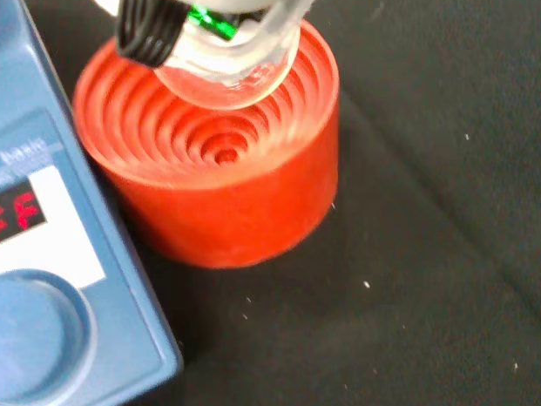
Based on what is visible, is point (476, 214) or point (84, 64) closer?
point (476, 214)

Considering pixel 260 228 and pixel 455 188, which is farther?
pixel 455 188

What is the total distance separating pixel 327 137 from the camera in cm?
18.0

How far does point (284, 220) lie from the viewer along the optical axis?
0.189 metres

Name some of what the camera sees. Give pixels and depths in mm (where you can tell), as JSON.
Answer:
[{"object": "round-bottom flask", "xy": [233, 70]}, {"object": "red ribbed stand", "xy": [226, 189], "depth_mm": 164}]

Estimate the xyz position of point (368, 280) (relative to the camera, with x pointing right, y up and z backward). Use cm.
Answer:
(3.6, -2.8, -19.4)

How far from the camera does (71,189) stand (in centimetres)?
16.8

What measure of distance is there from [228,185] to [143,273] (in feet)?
0.132

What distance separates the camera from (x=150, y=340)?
15.7 centimetres

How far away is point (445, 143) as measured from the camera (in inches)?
8.91

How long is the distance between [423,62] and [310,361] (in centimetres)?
15.4

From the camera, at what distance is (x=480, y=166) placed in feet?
0.716

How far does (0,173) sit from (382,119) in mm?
153

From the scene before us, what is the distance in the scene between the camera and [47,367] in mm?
143

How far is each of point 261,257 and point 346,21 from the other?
0.145m

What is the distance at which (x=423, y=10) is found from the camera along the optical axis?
0.906 feet

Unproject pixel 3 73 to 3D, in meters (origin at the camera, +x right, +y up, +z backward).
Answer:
(-0.090, 0.043, -0.180)

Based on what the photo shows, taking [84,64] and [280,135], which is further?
[84,64]
